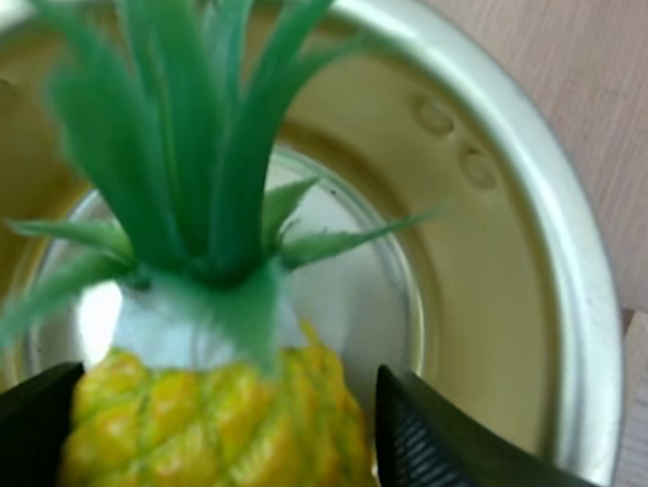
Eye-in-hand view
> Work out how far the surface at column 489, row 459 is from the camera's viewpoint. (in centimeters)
Roughly 7.7 centimeters from the viewpoint.
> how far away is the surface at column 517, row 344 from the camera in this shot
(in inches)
Its depth is about 4.7 inches.
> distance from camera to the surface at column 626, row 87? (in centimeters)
18.9 centimeters or so.
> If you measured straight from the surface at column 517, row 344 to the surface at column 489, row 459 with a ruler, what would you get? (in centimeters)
approx 4.8 centimeters
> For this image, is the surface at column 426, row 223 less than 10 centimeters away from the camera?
No
